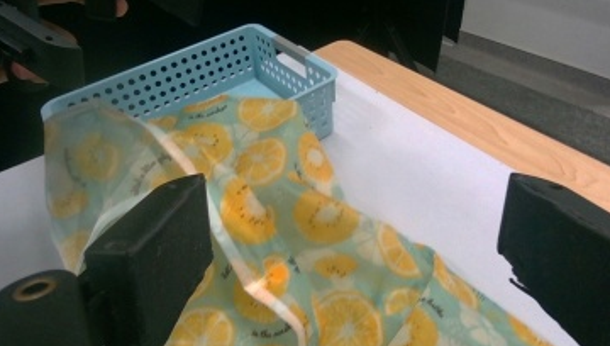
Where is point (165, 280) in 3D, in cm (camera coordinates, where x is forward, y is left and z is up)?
(7.2, 2.7, -2.1)

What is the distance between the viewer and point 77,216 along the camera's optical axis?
29.4 cm

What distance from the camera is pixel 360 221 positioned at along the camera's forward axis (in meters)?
0.27

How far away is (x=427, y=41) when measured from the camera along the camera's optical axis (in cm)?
153.0

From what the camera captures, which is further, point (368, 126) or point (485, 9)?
point (485, 9)

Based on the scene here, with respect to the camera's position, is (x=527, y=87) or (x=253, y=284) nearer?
(x=253, y=284)

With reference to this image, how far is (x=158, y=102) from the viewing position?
0.52 m

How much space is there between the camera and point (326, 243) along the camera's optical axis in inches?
10.66

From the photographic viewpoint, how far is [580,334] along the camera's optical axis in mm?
73

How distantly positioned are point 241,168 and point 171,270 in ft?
0.68

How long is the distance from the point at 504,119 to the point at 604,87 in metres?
1.31

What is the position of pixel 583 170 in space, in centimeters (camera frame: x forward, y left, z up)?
(39.6, -31.3, 0.3)

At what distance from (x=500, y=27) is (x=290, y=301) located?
180.9cm

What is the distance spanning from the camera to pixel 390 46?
5.095 ft

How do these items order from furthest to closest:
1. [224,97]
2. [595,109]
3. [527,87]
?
[527,87]
[595,109]
[224,97]

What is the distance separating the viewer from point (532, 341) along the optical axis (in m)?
0.24

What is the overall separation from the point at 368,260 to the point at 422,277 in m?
0.04

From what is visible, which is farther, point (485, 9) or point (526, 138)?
point (485, 9)

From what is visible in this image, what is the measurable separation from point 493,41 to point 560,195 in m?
1.90

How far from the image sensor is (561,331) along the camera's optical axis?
267mm

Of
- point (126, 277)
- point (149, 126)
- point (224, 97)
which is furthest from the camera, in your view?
point (224, 97)

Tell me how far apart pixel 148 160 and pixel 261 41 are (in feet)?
1.04

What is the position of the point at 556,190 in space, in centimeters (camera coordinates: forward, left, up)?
(8.4, -5.9, -0.4)
